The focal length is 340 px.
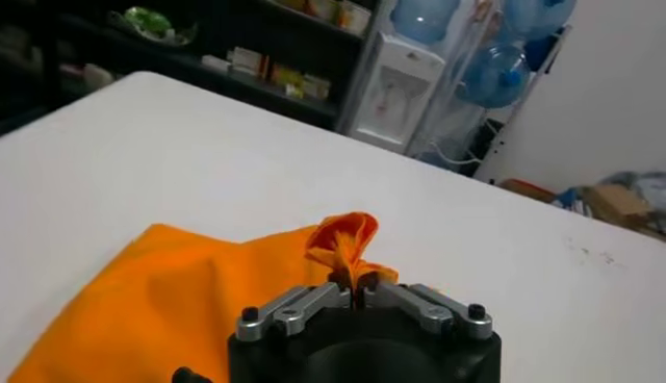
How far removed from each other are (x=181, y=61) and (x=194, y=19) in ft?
1.019

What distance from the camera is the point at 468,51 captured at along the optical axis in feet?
4.985

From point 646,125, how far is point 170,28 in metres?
2.627

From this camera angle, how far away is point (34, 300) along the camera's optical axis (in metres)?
0.245

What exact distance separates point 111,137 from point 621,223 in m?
2.368

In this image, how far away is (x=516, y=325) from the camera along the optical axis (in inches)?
15.52

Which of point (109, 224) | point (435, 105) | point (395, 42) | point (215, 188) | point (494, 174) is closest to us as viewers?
point (109, 224)

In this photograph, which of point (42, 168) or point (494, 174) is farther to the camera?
point (494, 174)

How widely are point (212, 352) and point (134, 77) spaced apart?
20.23 inches

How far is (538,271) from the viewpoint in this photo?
1.661ft

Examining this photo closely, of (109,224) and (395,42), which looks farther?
(395,42)

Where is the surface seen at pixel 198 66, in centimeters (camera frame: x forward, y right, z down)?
(161.9, -65.7, -61.2)

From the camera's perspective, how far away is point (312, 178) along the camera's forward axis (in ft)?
1.660

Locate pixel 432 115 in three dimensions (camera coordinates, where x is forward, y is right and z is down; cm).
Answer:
(200.3, 56.4, -46.8)

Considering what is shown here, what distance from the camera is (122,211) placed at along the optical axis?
33.6 centimetres

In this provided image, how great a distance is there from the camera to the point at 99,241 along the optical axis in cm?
30.1

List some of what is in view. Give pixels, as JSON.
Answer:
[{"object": "T-shirt", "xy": [343, 245]}]

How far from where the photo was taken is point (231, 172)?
45.1cm
